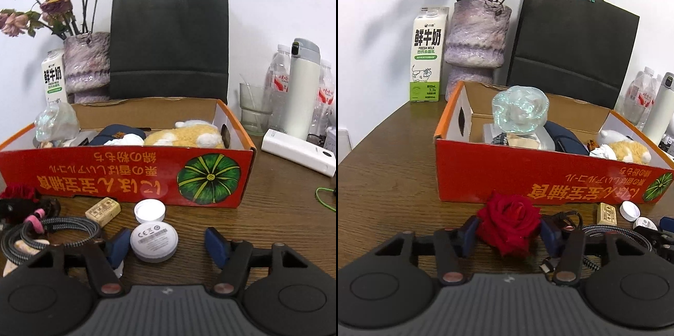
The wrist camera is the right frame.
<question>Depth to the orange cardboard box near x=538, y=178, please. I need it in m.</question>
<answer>0.173m</answer>
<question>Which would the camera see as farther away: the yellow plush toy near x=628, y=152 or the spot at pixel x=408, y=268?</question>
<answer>the yellow plush toy near x=628, y=152</answer>
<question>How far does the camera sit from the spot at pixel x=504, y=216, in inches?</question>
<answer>5.7in</answer>
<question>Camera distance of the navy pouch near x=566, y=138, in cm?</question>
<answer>24.5cm</answer>
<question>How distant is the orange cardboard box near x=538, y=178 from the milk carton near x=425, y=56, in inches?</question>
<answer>14.6in</answer>
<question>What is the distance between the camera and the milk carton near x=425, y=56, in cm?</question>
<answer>34.5cm</answer>
